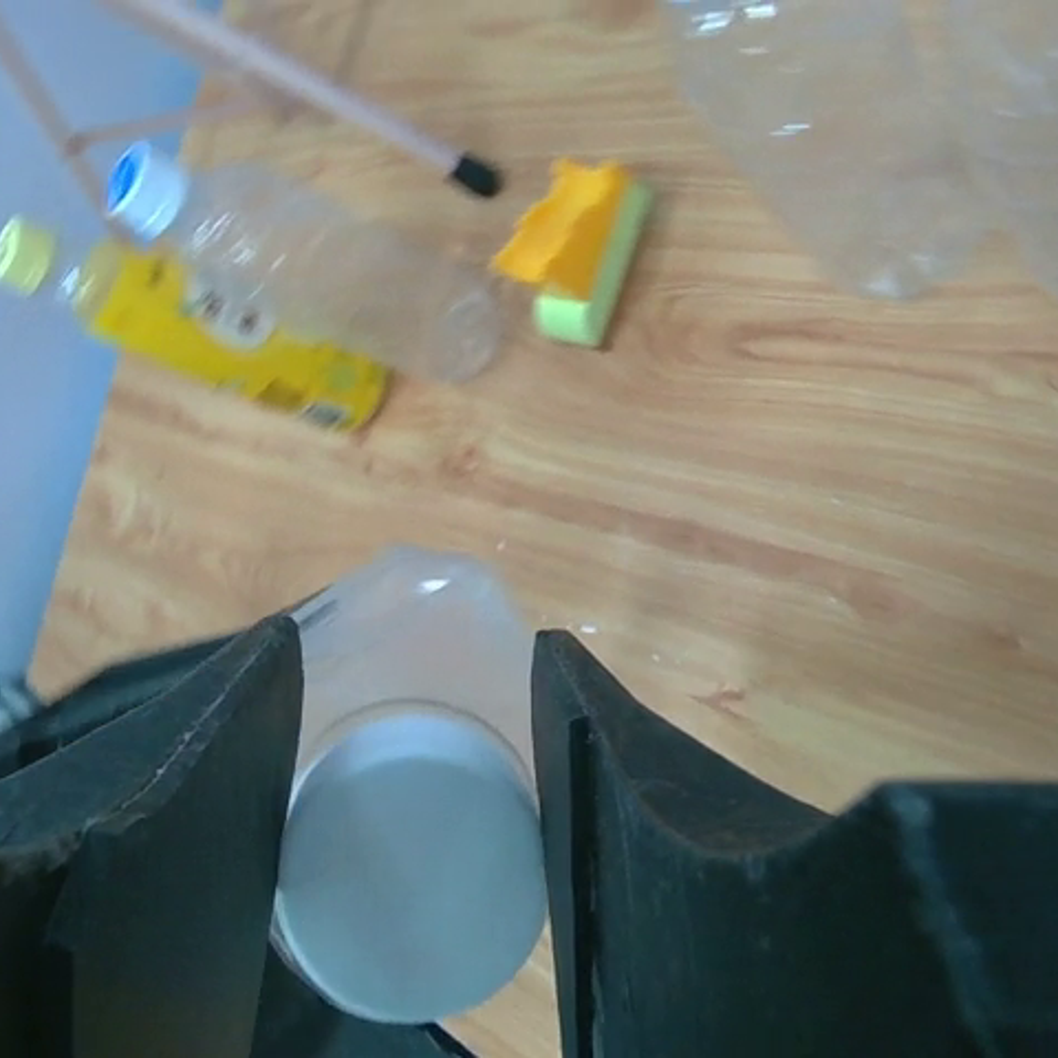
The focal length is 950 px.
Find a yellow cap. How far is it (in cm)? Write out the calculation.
Pixel: (29, 243)
Endpoints: (8, 290), (35, 224)
Span in pixels = √((35 - 8)² + (290 - 224)²) = 71 px
Real span ≈ 3.2 cm
Distance = focal length · real span / span in pixels = 950 · 3.2 / 71 = 42.8 cm
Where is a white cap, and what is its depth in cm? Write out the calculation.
Pixel: (146, 192)
Endpoints: (113, 169), (178, 212)
Span in pixels = √((178 - 113)² + (212 - 169)²) = 78 px
Real span ≈ 3.3 cm
Distance = focal length · real span / span in pixels = 950 · 3.3 / 78 = 40.2 cm
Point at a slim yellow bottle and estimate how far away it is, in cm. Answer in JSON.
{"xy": [146, 307], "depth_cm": 46.4}
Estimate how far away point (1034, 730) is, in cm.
32.8
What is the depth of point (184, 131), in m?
0.792
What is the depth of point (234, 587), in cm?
63.6
